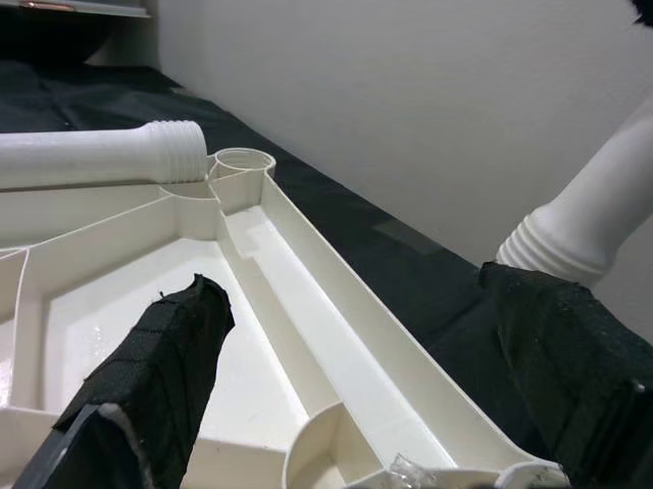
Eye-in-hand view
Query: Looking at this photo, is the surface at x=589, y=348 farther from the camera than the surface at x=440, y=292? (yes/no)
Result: No
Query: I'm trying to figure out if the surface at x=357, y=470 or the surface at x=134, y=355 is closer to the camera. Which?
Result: surface at x=134, y=355
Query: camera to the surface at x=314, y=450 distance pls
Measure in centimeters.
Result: 18.9
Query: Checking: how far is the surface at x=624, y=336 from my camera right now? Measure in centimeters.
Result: 6.8
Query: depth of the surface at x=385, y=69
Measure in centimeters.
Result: 44.6
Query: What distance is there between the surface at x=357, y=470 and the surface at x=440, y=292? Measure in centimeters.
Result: 19.9
